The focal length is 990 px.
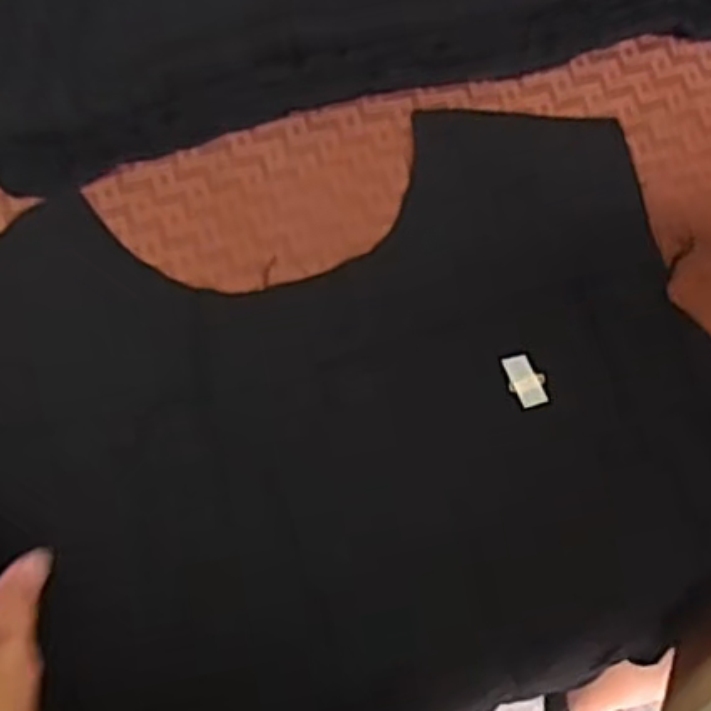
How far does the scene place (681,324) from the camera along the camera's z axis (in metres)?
0.49

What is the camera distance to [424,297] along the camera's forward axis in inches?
20.45

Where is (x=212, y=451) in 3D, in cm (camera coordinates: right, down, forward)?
(-6.7, 4.6, 49.0)

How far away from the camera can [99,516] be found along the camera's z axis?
0.47m

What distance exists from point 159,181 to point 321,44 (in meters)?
0.12

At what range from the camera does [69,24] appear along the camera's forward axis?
56.1cm

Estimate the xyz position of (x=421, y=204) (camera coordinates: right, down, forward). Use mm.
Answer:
(38, -83, 542)

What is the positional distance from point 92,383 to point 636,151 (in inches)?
12.53

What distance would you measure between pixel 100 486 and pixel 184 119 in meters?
0.21

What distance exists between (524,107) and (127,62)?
0.22 m

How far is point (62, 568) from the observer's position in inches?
18.11

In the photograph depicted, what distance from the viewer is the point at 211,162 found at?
561 mm

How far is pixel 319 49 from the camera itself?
1.814ft

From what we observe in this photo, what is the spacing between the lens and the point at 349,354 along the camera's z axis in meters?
0.51

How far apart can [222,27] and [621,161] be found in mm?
229

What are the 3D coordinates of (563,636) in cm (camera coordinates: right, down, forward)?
(10.8, 14.5, 50.2)

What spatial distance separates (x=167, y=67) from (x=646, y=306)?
0.28 metres

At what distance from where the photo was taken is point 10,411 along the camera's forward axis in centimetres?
49.8
